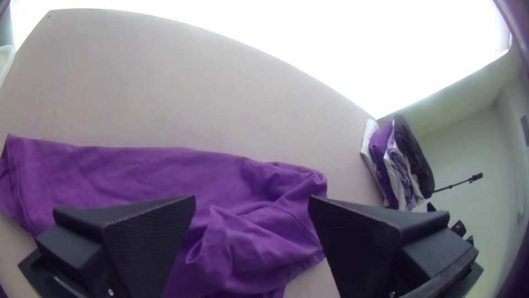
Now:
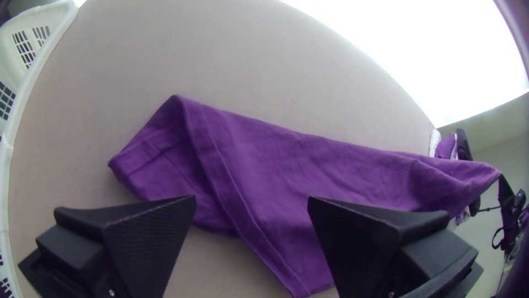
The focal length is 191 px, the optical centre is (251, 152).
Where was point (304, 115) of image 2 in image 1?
[171, 128]
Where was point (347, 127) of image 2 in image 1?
[226, 132]
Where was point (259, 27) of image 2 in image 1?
[141, 53]
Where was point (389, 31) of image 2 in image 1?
[304, 27]
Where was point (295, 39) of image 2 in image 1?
[177, 56]
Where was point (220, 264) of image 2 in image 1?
hidden
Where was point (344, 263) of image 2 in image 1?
on the gripper
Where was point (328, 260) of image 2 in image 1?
on the gripper
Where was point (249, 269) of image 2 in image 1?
hidden
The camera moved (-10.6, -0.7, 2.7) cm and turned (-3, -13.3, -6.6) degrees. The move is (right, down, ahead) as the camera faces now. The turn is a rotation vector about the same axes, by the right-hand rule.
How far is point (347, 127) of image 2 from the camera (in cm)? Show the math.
Same point in image 1: (226, 132)
Lens distortion: too large to triangulate
Depth by eye ~ 24.7 cm
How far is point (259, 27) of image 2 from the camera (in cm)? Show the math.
Same point in image 1: (141, 53)
Lens distortion: too large to triangulate
Depth by eye ~ 22.7 cm
